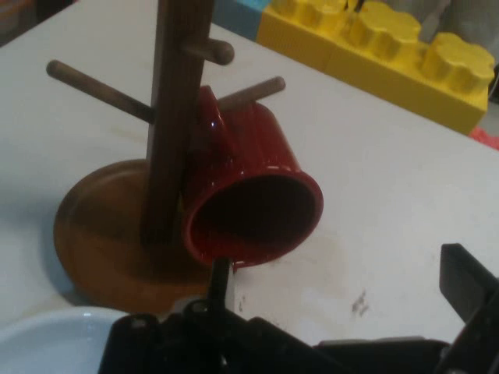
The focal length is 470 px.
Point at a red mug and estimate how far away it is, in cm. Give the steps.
Location: (253, 206)
Edges: (242, 266), (266, 108)
Span in pixels = sqrt((266 - 242)^2 + (266 - 108)^2) = 160 px
True span: about 12.0 cm
Depth = focal length * true span / span in pixels = 470 * 12.0 / 160 = 35.2 cm
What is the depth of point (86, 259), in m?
0.356
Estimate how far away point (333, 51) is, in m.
0.883
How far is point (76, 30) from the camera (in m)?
0.558
